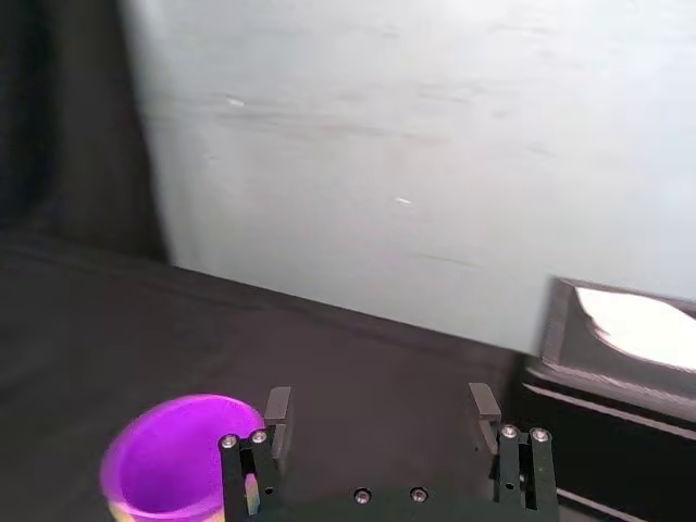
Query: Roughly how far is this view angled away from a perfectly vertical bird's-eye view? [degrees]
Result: 64°
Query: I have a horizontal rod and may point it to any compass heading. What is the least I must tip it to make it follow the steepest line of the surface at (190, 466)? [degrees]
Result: 69°
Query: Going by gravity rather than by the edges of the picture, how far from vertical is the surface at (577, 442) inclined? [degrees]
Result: 0°
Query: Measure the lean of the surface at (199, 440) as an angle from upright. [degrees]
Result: 11°
